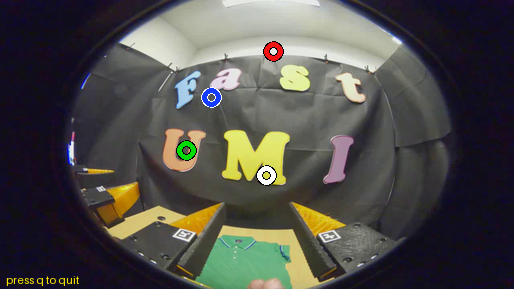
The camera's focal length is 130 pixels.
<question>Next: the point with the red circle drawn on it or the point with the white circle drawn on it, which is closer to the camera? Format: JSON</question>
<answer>{"value": "point with the white circle drawn on it"}</answer>
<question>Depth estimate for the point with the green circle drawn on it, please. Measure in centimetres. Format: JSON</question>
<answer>{"value_cm": 71}</answer>
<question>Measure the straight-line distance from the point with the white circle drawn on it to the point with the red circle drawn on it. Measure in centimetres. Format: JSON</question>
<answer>{"value_cm": 124}</answer>
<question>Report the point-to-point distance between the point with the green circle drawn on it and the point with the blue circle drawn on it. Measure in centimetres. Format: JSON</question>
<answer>{"value_cm": 45}</answer>
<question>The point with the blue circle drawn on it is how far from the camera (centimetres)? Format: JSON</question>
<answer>{"value_cm": 81}</answer>
